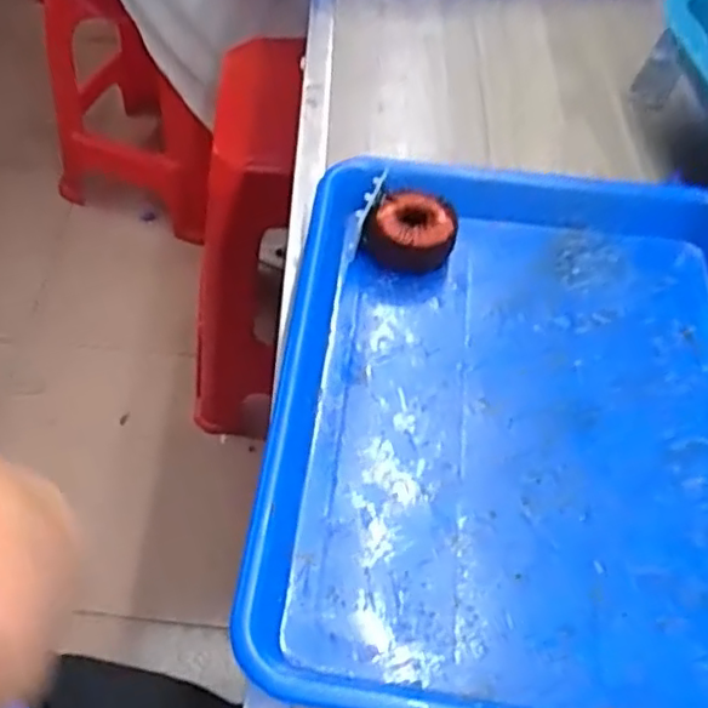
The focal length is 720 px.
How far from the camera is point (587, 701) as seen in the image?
294 millimetres

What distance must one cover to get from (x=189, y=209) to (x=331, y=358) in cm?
116.9

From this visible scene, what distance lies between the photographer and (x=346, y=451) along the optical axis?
367 millimetres

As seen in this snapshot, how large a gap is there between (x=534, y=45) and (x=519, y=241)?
226 millimetres

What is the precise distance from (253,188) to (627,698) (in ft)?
2.511

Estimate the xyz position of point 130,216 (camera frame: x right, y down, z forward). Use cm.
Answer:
(-47.7, -28.2, 154.3)

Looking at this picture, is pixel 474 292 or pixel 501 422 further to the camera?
pixel 474 292

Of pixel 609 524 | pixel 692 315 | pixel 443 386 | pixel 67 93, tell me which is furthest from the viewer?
pixel 67 93

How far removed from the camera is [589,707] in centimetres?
29.2

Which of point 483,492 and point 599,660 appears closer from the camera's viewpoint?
point 599,660

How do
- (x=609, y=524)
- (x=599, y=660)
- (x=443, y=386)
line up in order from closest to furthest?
(x=599, y=660) < (x=609, y=524) < (x=443, y=386)

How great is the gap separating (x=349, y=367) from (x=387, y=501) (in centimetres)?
8.3

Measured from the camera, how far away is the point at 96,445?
1181 mm

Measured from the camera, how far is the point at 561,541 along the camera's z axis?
346 millimetres

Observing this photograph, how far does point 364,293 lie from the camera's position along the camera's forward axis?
1.439 ft

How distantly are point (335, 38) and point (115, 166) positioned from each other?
1.011 metres

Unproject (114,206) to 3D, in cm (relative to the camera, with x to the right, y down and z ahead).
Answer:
(-51.1, -30.3, 154.3)

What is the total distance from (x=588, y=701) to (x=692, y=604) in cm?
7.2

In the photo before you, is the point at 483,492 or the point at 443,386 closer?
the point at 483,492

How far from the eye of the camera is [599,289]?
0.455m

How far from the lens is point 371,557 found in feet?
1.074

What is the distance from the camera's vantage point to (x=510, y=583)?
0.328 m

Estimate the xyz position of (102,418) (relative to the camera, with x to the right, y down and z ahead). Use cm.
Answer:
(-43.9, 11.4, 121.2)
